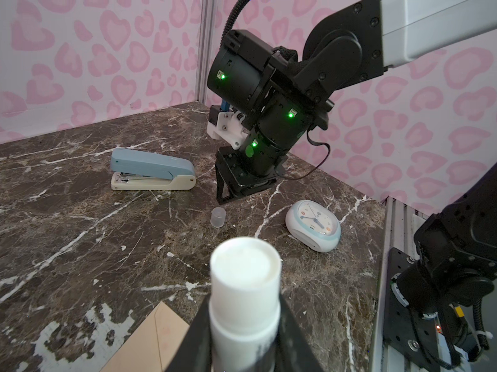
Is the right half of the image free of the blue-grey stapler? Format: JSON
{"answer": "yes"}
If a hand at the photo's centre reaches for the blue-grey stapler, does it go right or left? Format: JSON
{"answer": "left"}
